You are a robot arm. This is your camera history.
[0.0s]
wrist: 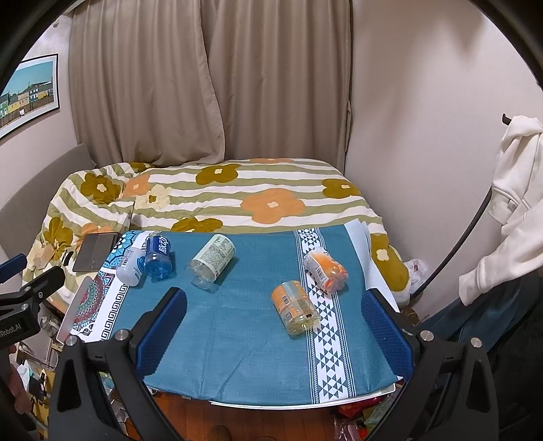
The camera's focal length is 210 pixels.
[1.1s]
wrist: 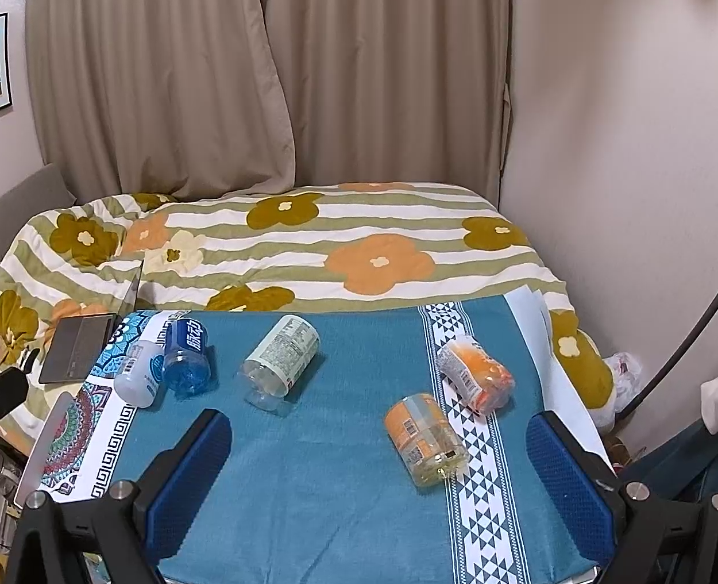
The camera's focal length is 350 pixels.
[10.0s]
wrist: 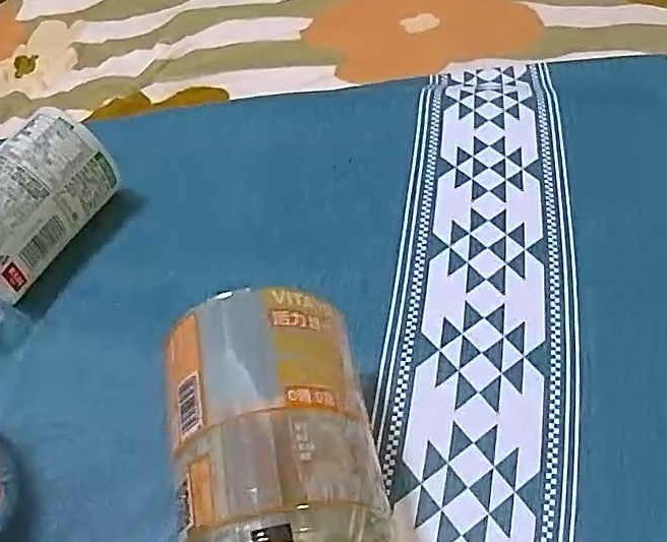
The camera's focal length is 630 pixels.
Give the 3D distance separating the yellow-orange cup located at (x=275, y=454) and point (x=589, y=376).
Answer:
~0.118 meters
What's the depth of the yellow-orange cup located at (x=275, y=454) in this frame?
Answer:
~0.147 meters
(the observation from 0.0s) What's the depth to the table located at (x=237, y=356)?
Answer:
~0.301 meters
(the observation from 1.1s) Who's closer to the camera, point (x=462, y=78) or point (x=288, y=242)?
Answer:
Point (x=288, y=242)
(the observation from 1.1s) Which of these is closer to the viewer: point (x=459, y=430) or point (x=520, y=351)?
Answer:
Point (x=459, y=430)
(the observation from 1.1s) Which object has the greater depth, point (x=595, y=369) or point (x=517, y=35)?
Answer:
Point (x=517, y=35)
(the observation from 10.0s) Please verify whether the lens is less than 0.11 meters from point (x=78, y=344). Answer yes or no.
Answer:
No
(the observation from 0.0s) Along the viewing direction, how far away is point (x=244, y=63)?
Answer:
~1.050 meters
